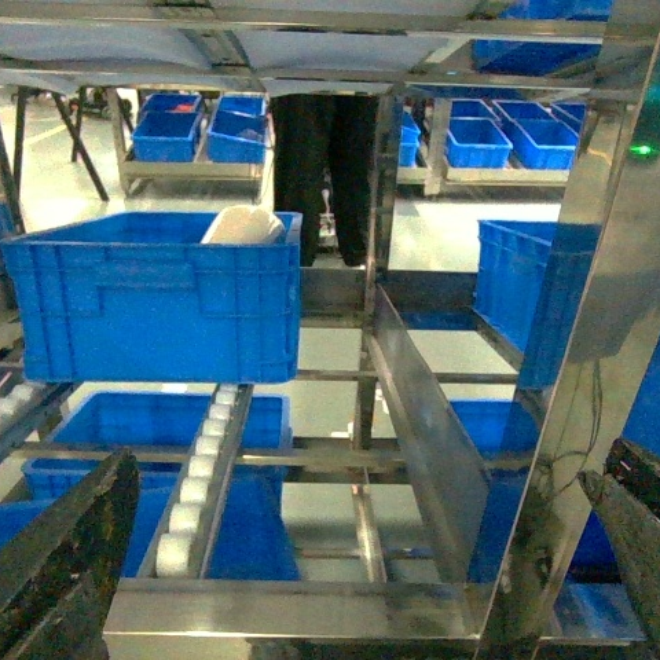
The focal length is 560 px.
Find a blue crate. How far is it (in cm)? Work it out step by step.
Location: (125, 299)
Edge pixels: (16, 296), (298, 298)
Span in the image = √((298 − 16)² + (298 − 296)²) = 282 px
Actual span ≈ 30.7 cm
Depth = focal length × actual span ÷ span in the image = 560 × 30.7 ÷ 282 = 61.0 cm
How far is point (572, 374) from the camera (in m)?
0.237
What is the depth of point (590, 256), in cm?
21.5
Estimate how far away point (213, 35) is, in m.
0.463
